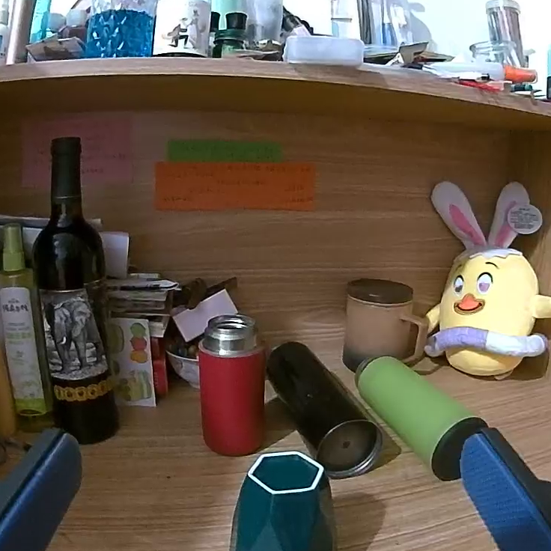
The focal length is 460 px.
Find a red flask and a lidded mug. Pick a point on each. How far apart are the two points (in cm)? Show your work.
Red flask: at (231, 386), depth ≈ 40.2 cm
Lidded mug: at (377, 323), depth ≈ 57.5 cm
Offset in the image plane ≈ 17.7 cm
Depth offset = 57.5 - 40.2 = 17.3 cm
Straight-line distance = sqrt(offset in the image plane^2 + depth offset^2) = sqrt(17.7^2 + 17.3^2) = 24.8 cm
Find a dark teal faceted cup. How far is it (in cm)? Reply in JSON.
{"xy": [282, 537], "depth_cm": 24.3}
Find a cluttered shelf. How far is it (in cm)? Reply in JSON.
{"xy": [242, 80], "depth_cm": 36.3}
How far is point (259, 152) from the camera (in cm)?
57.5
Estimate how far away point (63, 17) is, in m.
0.451
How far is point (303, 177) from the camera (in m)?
0.596
